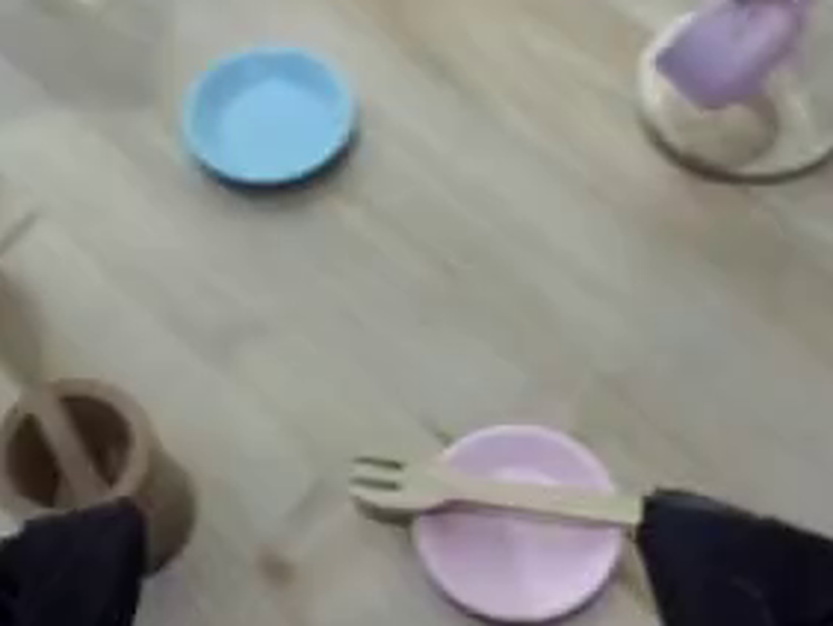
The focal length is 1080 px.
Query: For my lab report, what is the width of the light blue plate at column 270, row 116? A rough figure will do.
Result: The true width of the light blue plate at column 270, row 116 is 3 in.
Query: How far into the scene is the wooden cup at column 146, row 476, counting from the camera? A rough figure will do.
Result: Measured from the camera, the wooden cup at column 146, row 476 is 15 in away.
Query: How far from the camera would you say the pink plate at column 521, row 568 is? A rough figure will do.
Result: The z-distance from the camera to the pink plate at column 521, row 568 is 16 in.
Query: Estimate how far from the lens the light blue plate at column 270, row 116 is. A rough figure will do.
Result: Measured from the camera, the light blue plate at column 270, row 116 is 20 in away.
